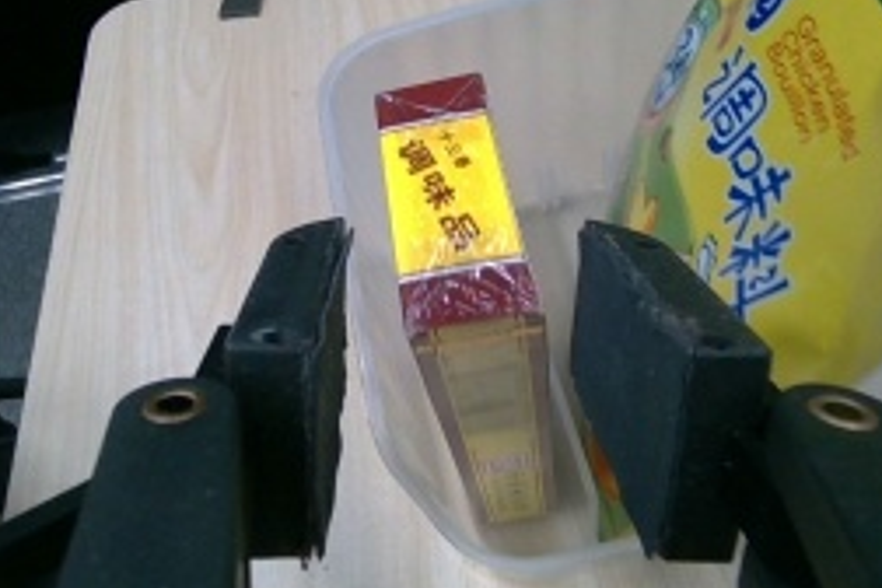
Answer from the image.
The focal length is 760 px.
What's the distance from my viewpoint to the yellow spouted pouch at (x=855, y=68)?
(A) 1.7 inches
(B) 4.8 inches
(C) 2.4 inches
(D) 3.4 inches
B
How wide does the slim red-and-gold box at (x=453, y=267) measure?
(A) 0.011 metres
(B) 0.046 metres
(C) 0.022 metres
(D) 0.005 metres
C
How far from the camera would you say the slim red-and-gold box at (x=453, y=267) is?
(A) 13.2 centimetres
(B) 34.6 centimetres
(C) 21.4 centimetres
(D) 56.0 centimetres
A
